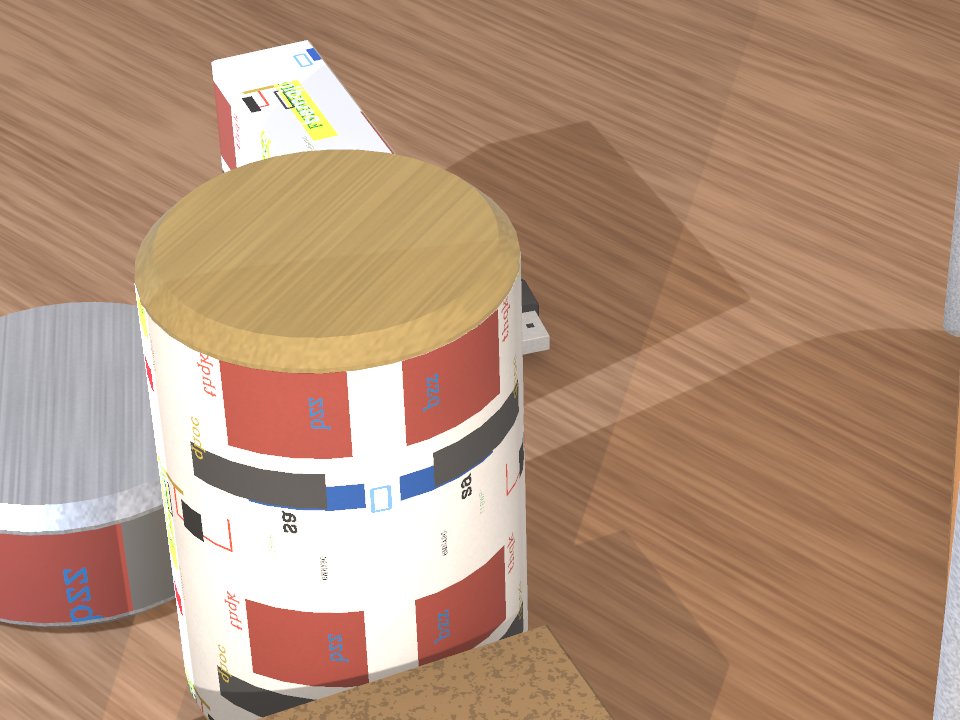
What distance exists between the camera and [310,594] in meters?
0.473

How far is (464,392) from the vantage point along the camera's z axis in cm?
45.7

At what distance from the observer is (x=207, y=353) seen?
17.58 inches

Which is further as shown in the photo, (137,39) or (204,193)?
(137,39)

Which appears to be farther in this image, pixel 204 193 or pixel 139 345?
pixel 139 345

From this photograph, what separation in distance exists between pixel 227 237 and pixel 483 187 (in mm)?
228

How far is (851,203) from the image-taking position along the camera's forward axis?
0.679m

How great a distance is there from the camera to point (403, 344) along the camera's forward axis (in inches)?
17.47

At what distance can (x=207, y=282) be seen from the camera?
457mm

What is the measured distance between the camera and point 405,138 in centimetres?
71.3

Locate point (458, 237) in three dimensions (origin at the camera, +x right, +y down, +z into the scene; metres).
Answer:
(-0.004, -0.023, 0.467)

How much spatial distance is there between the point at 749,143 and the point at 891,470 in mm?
154

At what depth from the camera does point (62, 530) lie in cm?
52.3

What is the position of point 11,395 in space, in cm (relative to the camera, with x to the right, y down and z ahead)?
(-10.6, 0.8, 55.7)

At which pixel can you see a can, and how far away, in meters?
[335,423], 0.448 meters

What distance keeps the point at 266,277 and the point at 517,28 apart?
0.325 m

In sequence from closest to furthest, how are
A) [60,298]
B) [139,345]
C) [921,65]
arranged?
[139,345] < [60,298] < [921,65]

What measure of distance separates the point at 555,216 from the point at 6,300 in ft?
0.495
